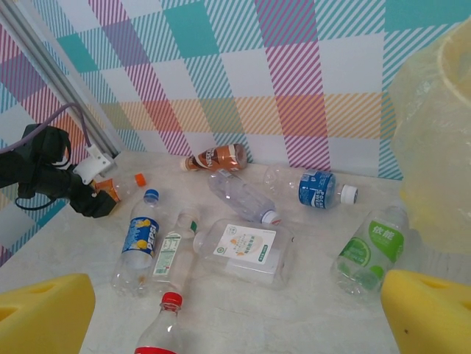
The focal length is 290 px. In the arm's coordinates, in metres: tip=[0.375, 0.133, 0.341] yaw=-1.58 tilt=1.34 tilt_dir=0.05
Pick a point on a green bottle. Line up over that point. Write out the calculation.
Green bottle: at (368, 251)
Going straight down, the gripper lands: below the picture
Offset right in the picture ≈ 0.107 m
Offset up in the picture ≈ 0.177 m
Picture right, in the arm's axes = (cos(yaw), sin(yaw)) = (cos(-1.58), sin(-1.58)) = (-0.009, -1.000)
Picture up, in the arm's axes = (-sin(yaw), cos(yaw)) = (1.000, -0.009)
Move = offset right · picture right + offset up · picture up = 0.107 · (-0.009, -1.000) + 0.177 · (1.000, -0.009) = (0.176, -0.109) m
Target = tip + move = (0.375, 0.133) + (0.176, -0.109) = (0.551, 0.024) m
Length of the move = √(0.176² + (-0.109)²) = 0.207 m
Lined up already (within 0.02 m)? 0.207 ≥ 0.02, so no
